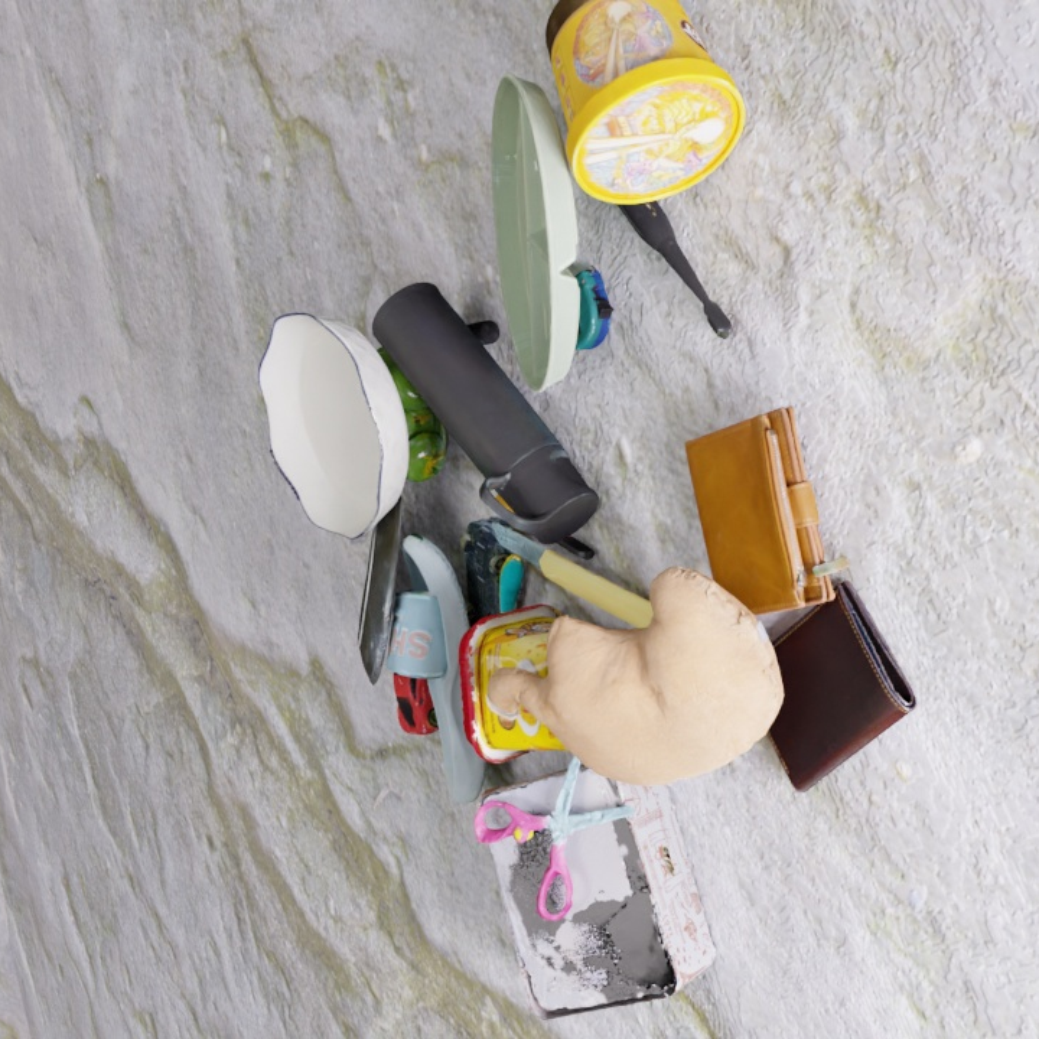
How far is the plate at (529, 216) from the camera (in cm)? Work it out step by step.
Edges: (517, 76), (545, 390)
Real span ≈ 23.2 cm
Span in pixels = sqrt((545 - 517)^2 + (390 - 76)^2) = 315 px
Focal length ≈ 1320 px
Depth = focal length * real span / span in pixels = 1320 * 23.2 / 315 = 97.2 cm
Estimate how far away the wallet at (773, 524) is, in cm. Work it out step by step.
Edges: (731, 426), (790, 611)
Real span ≈ 13.0 cm
Span in pixels = sqrt((790 - 731)^2 + (611 - 426)^2) = 194 px
Depth = focal length * real span / span in pixels = 1320 * 13.0 / 194 = 88.5 cm
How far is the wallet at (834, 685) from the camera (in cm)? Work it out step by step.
Edges: (770, 734), (887, 646)
Real span ≈ 9.7 cm
Span in pixels = sqrt((887 - 770)^2 + (734 - 646)^2) = 146 px
Depth = focal length * real span / span in pixels = 1320 * 9.7 / 146 = 87.7 cm
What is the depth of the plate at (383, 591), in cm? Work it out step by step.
Edges: (395, 503), (371, 682)
Real span ≈ 16.6 cm
Span in pixels = sqrt((395 - 371)^2 + (682 - 503)^2) = 181 px
Depth = focal length * real span / span in pixels = 1320 * 16.6 / 181 = 121.1 cm
